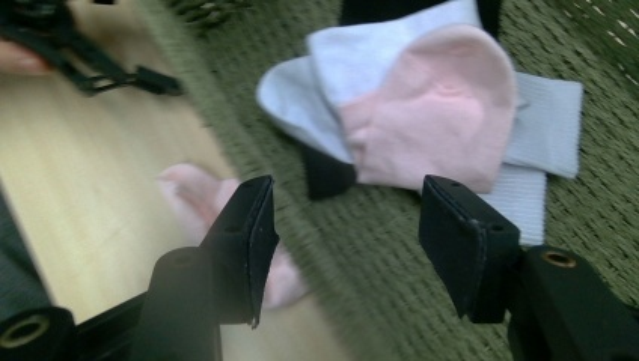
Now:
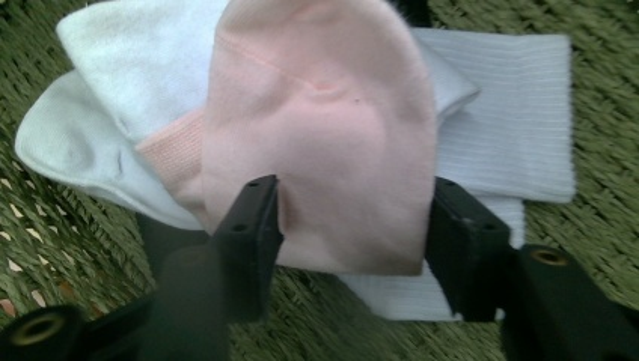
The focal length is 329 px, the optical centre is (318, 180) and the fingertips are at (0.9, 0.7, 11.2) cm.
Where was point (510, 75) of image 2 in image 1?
[544, 102]
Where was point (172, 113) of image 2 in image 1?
[355, 91]
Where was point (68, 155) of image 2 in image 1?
[278, 108]
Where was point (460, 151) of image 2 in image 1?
[512, 138]
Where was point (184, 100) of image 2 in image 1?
[361, 85]
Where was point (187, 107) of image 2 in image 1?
[363, 89]
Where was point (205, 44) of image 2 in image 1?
[382, 57]
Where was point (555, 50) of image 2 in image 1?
[573, 90]
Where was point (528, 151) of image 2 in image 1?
[552, 145]
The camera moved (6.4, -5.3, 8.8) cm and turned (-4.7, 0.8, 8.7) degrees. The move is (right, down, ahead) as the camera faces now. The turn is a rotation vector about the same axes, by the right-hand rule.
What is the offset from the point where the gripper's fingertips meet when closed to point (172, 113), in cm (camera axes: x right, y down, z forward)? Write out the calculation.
Same point in image 1: (355, 91)
Lens distortion: small
With the camera's turn undone = (355, 91) rotated by (4.7, -0.8, -8.7) degrees = (335, 57)
Parallax in x = 335 - 172 = 163 px
Pixels from centre = 335 - 318 = 17 px
Depth = (focal length * move right - pixels from centre * move ahead) / parallax = (329 * 6.4 - 17 * 8.8) / 163 = (2105.6 - 149.6) / 163 = 1956 / 163 = 12.0 cm
Right of the camera = (x - centre x) * depth / focal length = (172 - 318) * 12.0 / 329 = -5.3 cm
Down from the camera = (y - centre y) * depth / focal length = (113 - 180) * 12.0 / 329 = -2.4 cm
Offset = (right, down, depth) - fingertips = (-5.3, -2.4, 12.0) - (0.9, 0.7, 11.2) = (-6.2, -3.1, 0.8) cm
Would closing now pinch that exact spot? no
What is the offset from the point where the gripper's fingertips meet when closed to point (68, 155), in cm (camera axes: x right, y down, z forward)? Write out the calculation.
Same point in image 1: (278, 108)
Lens distortion: small
With the camera's turn undone = (278, 108) rotated by (4.7, -0.8, -8.7) degrees = (260, 87)
Parallax in x = 260 - 68 = 192 px
Pixels from centre = 260 - 318 = -58 px
Depth = (focal length * move right - pixels from centre * move ahead) / parallax = (329 * 6.4 - (-58) * 8.8) / 192 = (2105.6 - (-510.4)) / 192 = 2616 / 192 = 13.6 cm
Right of the camera: about -10.5 cm
Down from the camera: about -1.0 cm
Offset = (right, down, depth) - fingertips = (-10.5, -1.0, 13.6) - (0.9, 0.7, 11.2) = (-11.4, -1.7, 2.4) cm
Would closing now pinch that exact spot? no
